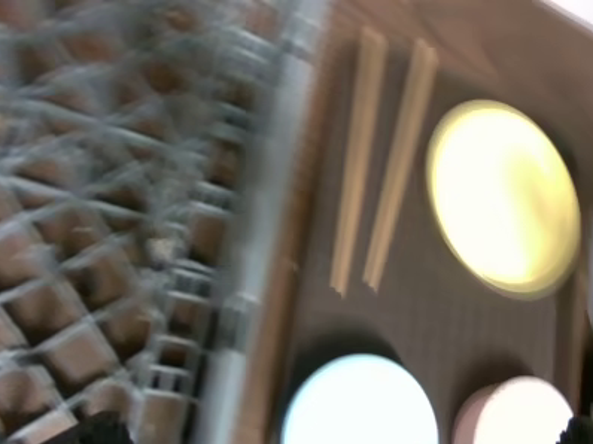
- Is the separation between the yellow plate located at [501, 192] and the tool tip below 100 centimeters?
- yes
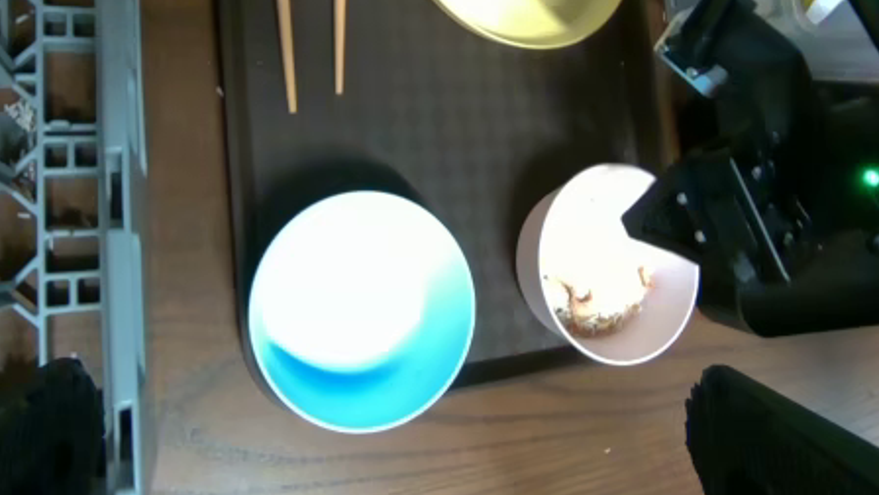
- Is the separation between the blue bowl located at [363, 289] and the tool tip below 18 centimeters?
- no
